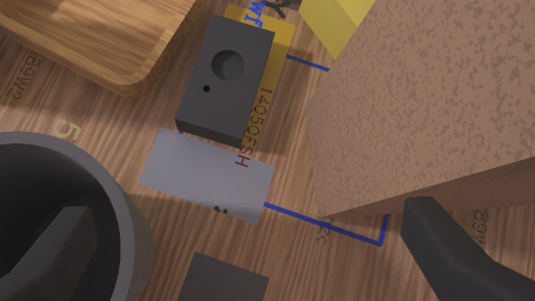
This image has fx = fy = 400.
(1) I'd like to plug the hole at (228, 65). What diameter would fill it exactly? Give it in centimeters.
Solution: 2.2 centimetres
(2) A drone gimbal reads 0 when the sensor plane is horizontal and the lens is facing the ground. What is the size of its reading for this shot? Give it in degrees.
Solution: 16°
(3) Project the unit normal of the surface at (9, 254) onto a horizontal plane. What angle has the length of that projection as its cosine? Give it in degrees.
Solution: 4°
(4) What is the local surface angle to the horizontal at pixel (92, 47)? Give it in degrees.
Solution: 0°
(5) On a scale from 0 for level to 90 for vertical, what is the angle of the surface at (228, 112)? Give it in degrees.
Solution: 0°
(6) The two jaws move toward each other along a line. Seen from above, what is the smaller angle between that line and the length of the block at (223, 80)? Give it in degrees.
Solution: 72°
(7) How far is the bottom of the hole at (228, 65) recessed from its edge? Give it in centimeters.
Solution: 0.6 centimetres
